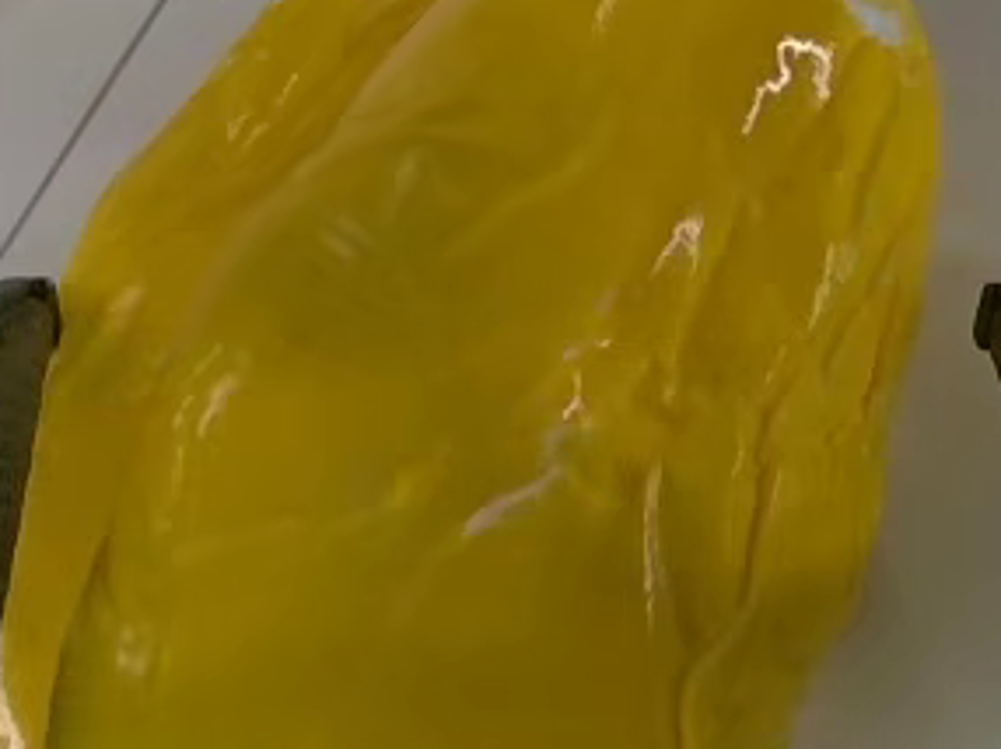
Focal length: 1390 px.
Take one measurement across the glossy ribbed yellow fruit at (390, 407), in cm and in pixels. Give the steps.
True size ≈ 6.0 cm
Edges: (61, 342), (881, 506)
Apparent size = √((881 - 61)² + (506 - 342)²) = 836 px
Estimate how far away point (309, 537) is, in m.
0.086
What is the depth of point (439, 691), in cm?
8.5
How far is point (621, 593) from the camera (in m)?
0.085
